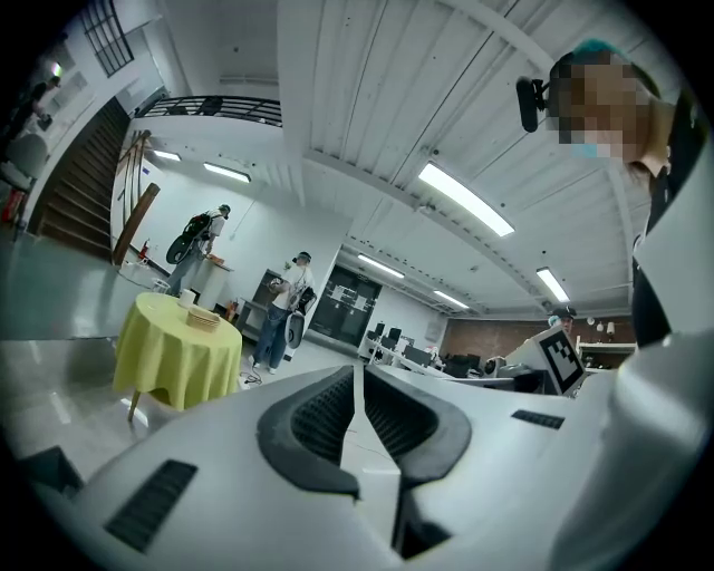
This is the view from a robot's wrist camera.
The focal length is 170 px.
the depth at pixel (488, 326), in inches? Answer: Around 160.7 in.
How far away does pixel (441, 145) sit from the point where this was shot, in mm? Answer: Around 1237 mm.
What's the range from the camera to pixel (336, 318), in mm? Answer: Around 4514 mm.
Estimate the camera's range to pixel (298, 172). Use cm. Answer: Around 201.7 cm.
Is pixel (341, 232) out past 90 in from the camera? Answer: Yes.
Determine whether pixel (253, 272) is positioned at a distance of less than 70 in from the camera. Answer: No.
